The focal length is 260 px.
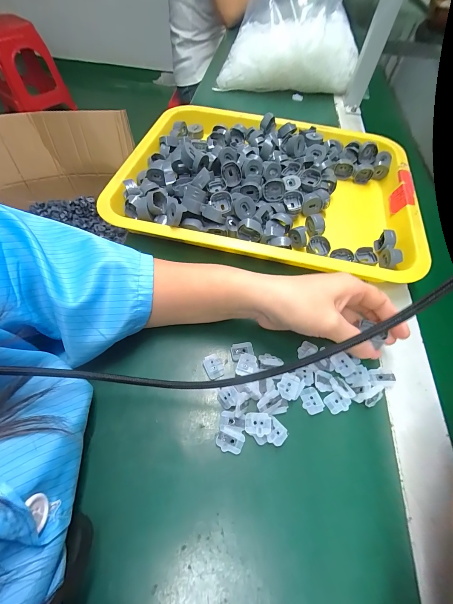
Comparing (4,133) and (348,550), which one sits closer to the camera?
(348,550)

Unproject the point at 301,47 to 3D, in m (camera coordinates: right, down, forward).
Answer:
(0.136, -0.459, 0.468)

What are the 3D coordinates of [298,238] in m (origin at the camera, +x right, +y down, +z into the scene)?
(0.088, -0.077, 0.315)

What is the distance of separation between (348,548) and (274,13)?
76.5cm

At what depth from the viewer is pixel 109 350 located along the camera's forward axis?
0.762ft

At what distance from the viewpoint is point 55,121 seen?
91.4cm

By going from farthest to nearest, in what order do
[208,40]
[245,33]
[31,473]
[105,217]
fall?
1. [208,40]
2. [245,33]
3. [105,217]
4. [31,473]

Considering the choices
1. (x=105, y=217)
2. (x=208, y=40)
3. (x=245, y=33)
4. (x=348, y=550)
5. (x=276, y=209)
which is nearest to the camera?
(x=348, y=550)

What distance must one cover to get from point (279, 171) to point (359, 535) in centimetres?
38.1

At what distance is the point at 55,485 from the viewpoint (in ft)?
0.519

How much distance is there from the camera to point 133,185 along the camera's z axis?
0.319m

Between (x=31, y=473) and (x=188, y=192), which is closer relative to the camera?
(x=31, y=473)

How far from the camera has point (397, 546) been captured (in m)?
0.183

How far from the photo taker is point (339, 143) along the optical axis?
1.345 feet

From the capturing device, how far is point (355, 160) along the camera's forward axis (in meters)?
0.405

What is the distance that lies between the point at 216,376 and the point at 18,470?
0.471ft

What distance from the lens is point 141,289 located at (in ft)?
0.708

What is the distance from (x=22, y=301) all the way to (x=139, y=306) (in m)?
0.083

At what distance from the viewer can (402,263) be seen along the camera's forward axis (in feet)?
0.932

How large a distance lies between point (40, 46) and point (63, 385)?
110.80 inches

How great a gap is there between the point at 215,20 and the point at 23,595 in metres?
1.354

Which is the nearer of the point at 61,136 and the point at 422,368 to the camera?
the point at 422,368

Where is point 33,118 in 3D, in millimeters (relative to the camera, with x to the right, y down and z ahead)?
(-670, -639, 901)
